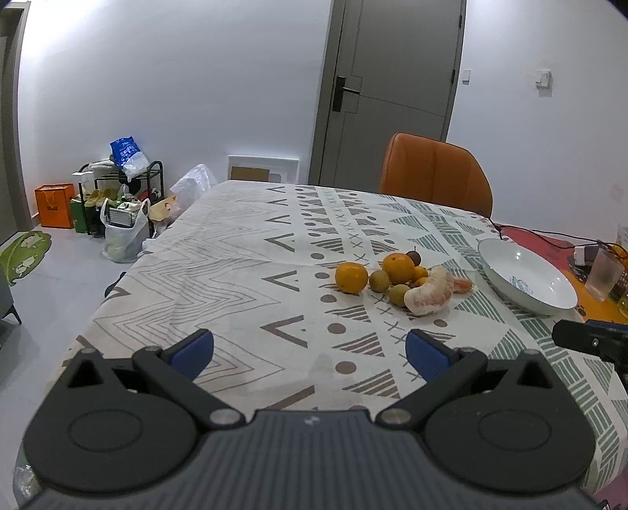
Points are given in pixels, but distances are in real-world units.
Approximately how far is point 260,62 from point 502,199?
155.9 centimetres

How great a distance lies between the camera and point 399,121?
167.0 cm

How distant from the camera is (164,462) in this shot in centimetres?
4.1

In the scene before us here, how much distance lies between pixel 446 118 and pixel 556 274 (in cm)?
166.8

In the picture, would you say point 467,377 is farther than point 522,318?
No

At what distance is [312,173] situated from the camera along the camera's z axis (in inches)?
71.99

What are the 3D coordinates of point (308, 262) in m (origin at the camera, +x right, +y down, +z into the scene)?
(-0.004, 0.001, 0.388)

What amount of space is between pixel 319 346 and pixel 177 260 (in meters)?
0.21

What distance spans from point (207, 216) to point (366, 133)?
1.54 meters

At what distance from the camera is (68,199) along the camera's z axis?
1.61 metres

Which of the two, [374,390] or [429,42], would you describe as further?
[429,42]

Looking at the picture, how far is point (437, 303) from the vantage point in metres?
0.32

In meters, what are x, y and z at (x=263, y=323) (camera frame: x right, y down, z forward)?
(-0.046, 0.059, 0.275)

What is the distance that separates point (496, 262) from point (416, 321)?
25.7 cm

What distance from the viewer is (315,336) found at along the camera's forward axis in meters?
0.27

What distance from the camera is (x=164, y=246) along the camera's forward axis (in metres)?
0.37

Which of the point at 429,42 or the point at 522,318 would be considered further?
the point at 429,42

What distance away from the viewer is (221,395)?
20.0 centimetres

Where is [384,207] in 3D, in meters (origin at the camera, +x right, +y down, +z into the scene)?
(0.157, -0.117, 0.609)

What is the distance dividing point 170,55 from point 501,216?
2.13m

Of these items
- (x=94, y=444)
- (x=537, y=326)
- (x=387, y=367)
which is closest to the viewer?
(x=94, y=444)

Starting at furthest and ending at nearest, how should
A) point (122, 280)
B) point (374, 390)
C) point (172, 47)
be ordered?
point (172, 47), point (122, 280), point (374, 390)

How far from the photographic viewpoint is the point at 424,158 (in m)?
0.92
